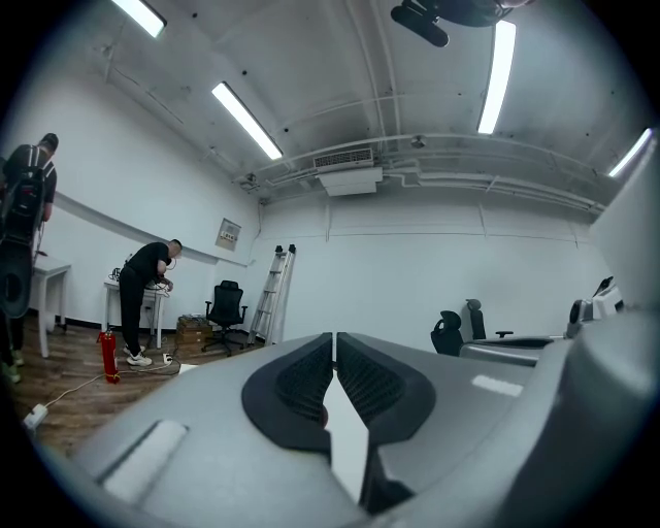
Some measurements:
- Is the point at column 377, row 230 nearer the camera than the point at column 423, row 283, or is it the reverse?
- the point at column 423, row 283
- Is the point at column 357, row 278 nearer the camera than the point at column 256, row 134, or is it the reverse?
- the point at column 256, row 134
- Is the ladder at column 276, row 294 nearer the camera than the point at column 325, row 122, or is it the reverse?
- the point at column 325, row 122
- Is the point at column 448, row 172 nearer the camera than the point at column 339, row 235, or is it the reverse?
- the point at column 448, row 172
